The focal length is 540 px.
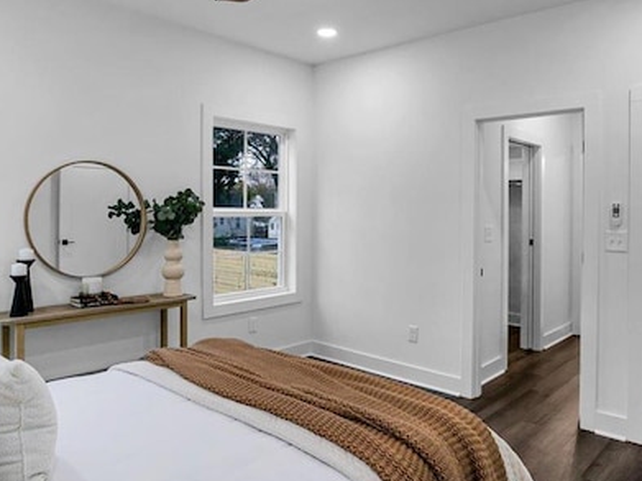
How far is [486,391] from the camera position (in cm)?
409

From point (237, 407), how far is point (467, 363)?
8.19 feet

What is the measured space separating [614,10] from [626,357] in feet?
6.85

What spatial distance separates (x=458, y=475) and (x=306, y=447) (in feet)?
1.46

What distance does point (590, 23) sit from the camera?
3.23 meters

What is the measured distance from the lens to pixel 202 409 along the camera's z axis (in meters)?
1.91

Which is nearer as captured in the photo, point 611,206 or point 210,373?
point 210,373

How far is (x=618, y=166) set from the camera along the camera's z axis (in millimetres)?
3145

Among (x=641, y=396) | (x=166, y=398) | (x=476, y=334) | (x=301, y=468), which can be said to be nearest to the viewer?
(x=301, y=468)

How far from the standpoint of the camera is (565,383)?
4252 mm

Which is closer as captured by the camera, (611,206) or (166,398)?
(166,398)

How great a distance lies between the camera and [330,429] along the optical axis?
1642 millimetres

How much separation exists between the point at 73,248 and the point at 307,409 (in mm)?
2336

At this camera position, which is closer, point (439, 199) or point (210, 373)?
point (210, 373)

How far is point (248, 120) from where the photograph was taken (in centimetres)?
439

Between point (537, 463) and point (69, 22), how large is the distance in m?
3.81

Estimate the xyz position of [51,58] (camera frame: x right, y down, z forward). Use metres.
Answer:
(-1.66, -1.13, 3.32)

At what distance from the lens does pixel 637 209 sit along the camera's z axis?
308 centimetres

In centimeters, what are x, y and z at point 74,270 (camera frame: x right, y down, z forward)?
(-156, 18, 348)

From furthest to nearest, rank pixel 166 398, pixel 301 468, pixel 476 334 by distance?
1. pixel 476 334
2. pixel 166 398
3. pixel 301 468

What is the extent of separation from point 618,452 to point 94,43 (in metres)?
4.04

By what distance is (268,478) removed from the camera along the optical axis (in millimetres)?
1435

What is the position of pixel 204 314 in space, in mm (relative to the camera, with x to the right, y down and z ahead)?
(-879, 553, 4152)
